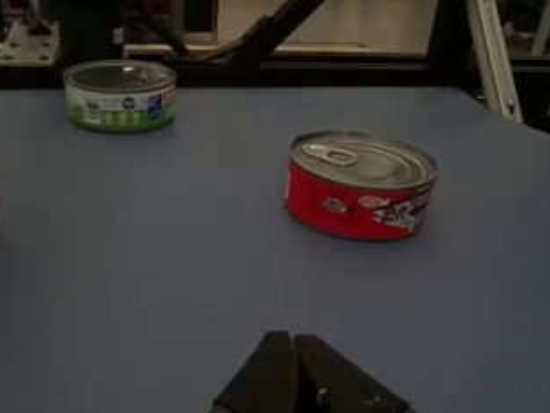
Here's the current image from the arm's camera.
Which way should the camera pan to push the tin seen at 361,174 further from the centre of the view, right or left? left
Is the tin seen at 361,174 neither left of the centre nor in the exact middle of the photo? yes
